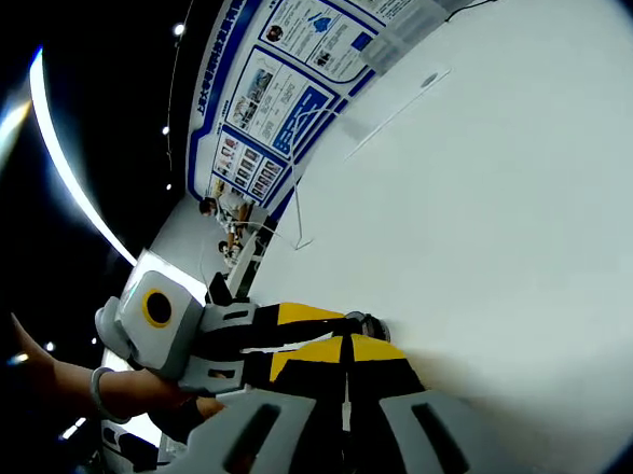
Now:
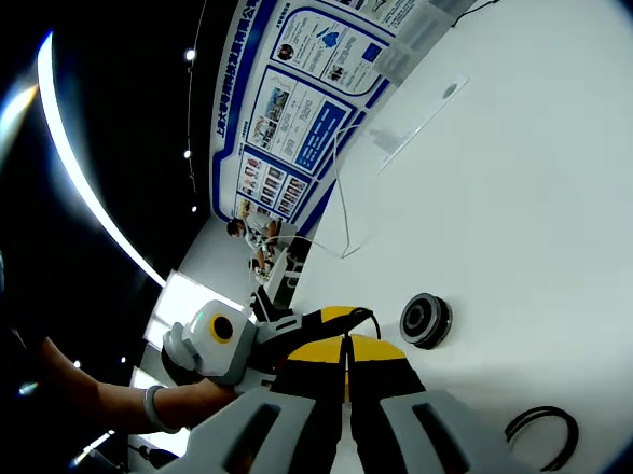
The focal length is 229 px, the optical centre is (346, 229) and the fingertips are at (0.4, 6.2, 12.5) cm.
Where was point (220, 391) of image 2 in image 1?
[161, 383]
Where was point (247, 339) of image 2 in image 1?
[189, 325]
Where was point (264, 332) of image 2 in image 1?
[210, 320]
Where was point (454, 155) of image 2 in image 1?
[421, 147]
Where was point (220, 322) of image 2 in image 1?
[155, 301]
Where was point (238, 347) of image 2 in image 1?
[178, 333]
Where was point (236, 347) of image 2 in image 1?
[176, 333]
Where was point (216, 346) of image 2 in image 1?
[150, 330]
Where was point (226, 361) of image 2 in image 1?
[164, 349]
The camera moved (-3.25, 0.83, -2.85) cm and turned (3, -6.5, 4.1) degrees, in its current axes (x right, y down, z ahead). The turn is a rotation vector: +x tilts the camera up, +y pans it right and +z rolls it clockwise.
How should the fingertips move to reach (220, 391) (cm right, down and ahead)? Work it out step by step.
Same point in image 1: (161, 383)
Lens distortion: too large to triangulate
Estimated depth ≈ 16.4 cm
Right of the camera ≈ -13.1 cm
Down from the camera ≈ 16.8 cm
Offset = (right, down, depth) − fingertips = (-13.1, 16.8, 16.4) − (0.4, 6.2, 12.5) = (-13.5, 10.6, 3.9) cm
Would closing now pinch that exact spot? no
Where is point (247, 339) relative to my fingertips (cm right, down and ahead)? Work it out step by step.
Same point in image 1: (189, 325)
Lens distortion: too large to triangulate
Estimated depth ≈ 19.1 cm
Right of the camera ≈ -9.8 cm
Down from the camera ≈ 11.0 cm
Offset = (right, down, depth) − fingertips = (-9.8, 11.0, 19.1) − (0.4, 6.2, 12.5) = (-10.2, 4.8, 6.6) cm
Would closing now pinch that exact spot? no
